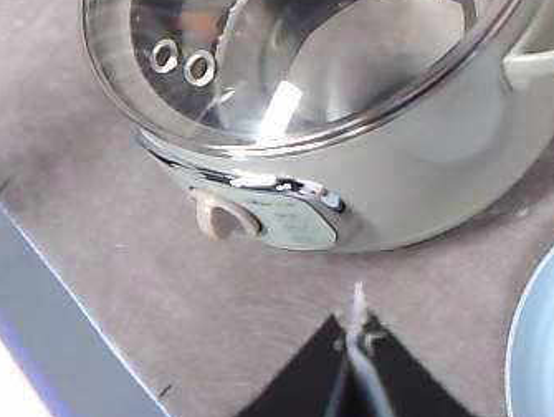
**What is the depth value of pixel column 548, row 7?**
approximately 12.1 inches

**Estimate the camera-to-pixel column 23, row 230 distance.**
approximately 21.2 inches

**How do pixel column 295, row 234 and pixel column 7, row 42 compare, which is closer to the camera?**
pixel column 295, row 234

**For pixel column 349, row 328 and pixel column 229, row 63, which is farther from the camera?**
pixel column 229, row 63

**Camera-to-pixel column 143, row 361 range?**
approximately 18.0 inches

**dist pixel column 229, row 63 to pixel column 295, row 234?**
approximately 5.3 inches

